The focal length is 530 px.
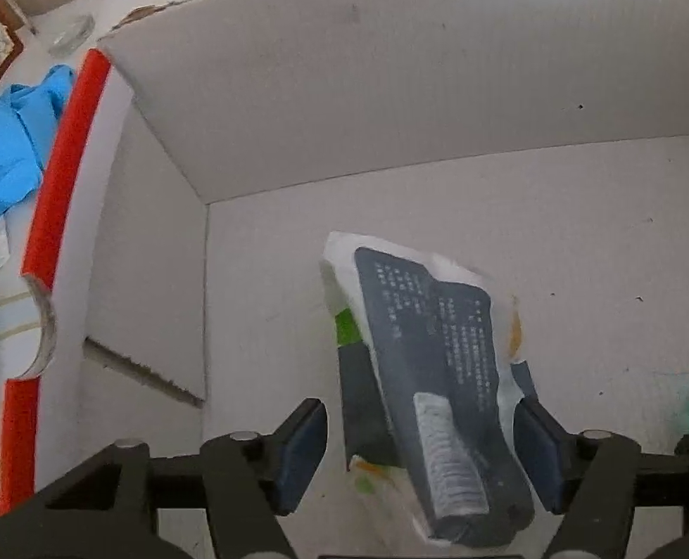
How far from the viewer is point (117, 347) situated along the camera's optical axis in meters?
0.155

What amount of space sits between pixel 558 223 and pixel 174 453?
18.0cm

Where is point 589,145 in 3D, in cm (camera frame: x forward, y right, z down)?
(22.2, 11.3, -6.4)

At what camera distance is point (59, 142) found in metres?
0.143

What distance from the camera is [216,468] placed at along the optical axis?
9.1 centimetres

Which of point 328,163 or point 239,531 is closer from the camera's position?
point 239,531

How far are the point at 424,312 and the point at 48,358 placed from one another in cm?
10.5

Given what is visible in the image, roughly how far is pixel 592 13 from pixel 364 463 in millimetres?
169

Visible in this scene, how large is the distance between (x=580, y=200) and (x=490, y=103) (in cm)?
5.9

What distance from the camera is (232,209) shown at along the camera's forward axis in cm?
24.8

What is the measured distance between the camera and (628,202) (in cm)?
20.7

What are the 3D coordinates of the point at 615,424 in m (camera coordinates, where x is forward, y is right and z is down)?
(0.173, 0.100, 0.055)

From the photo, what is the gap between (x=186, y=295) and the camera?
0.214 meters

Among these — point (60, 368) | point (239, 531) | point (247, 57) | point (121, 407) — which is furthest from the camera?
point (247, 57)

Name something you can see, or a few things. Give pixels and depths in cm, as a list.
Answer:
- cardboard box (603, 210): 20.8 cm
- packet (427, 372): 13.4 cm

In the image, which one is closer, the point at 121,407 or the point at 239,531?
the point at 239,531

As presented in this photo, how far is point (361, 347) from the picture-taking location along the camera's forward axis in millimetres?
139

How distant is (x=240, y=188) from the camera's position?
24.4 cm
